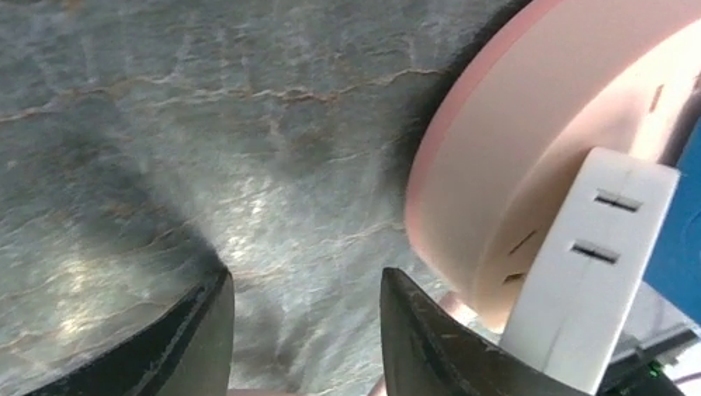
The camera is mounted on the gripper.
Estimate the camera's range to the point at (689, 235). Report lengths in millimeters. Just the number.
147
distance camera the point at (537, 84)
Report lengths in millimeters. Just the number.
122
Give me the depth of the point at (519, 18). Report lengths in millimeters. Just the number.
129
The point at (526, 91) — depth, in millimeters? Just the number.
123
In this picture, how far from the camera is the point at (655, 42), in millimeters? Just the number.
117
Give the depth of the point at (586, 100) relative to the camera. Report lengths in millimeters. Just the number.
117
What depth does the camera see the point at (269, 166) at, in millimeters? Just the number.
129
